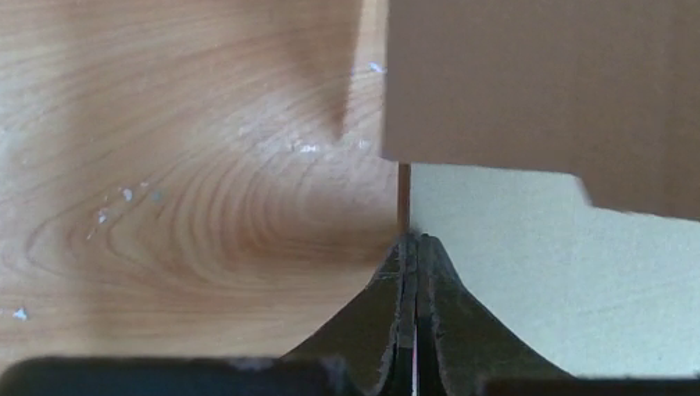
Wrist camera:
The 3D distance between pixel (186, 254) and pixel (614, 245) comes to 132 millimetres.
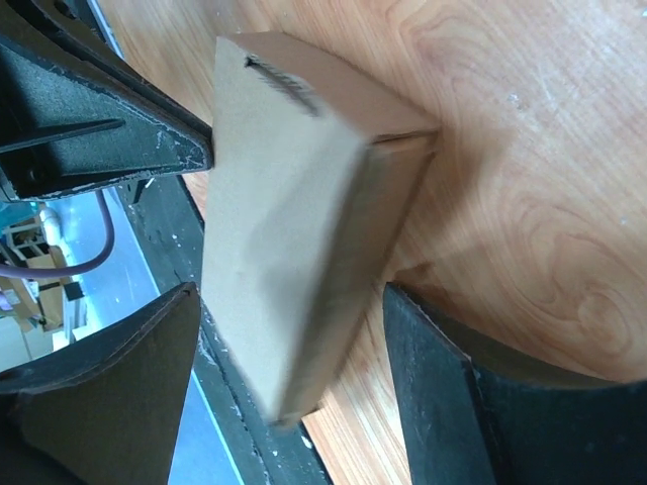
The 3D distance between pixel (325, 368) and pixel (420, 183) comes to 79 millimetres.
